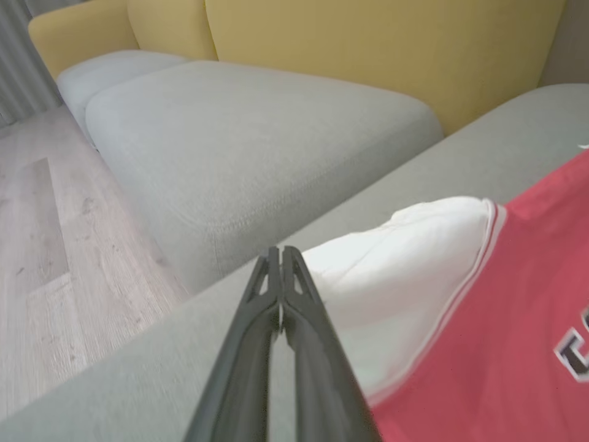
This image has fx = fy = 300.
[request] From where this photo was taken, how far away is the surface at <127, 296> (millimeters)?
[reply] 757mm
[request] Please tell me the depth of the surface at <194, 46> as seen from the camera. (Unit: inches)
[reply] 54.2in
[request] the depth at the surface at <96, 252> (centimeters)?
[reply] 91.6cm
